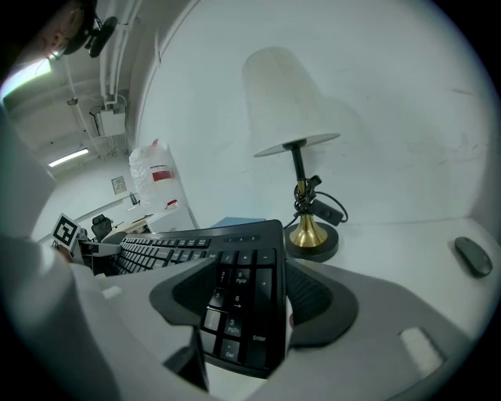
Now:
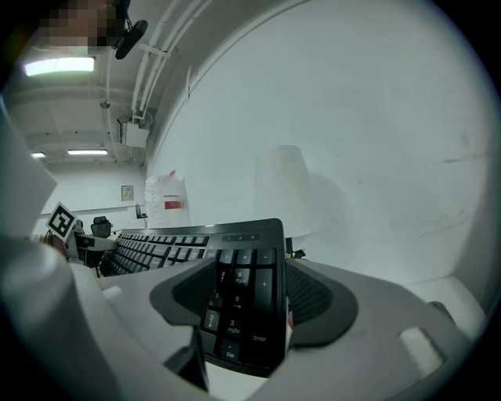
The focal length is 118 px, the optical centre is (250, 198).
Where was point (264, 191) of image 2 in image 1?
[259, 96]
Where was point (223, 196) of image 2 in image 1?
[212, 147]
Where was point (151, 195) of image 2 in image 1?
[137, 170]
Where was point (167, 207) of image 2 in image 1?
[155, 178]
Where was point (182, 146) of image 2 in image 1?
[160, 112]
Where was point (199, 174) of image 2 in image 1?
[183, 133]
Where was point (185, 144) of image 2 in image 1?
[164, 109]
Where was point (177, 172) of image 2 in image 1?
[160, 140]
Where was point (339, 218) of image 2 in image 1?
[352, 141]
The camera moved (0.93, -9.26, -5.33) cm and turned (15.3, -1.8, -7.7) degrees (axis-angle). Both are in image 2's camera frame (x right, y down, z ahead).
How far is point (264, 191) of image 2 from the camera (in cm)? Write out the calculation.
Same point in image 1: (259, 96)
Lens distortion: too large to triangulate
Depth ~ 23.3 cm
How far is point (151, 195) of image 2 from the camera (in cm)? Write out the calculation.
Same point in image 1: (137, 170)
Lens distortion: too large to triangulate
Depth ~ 71.4 cm
